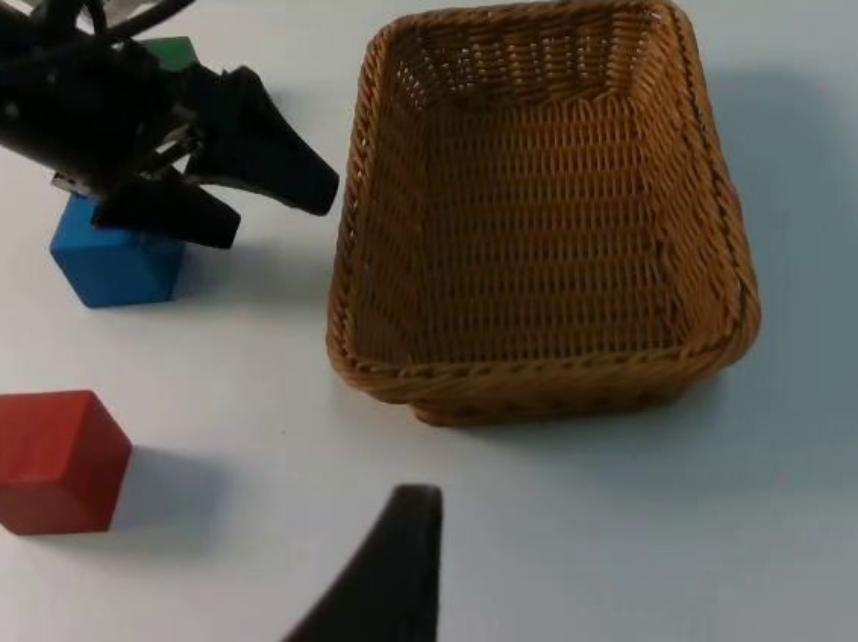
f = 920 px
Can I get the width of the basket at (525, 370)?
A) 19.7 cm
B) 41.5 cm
A) 19.7 cm
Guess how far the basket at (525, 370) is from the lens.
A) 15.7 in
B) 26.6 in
A) 15.7 in
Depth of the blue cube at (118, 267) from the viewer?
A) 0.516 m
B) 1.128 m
A) 0.516 m
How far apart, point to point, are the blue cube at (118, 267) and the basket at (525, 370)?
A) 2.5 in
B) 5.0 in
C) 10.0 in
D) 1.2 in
C) 10.0 in
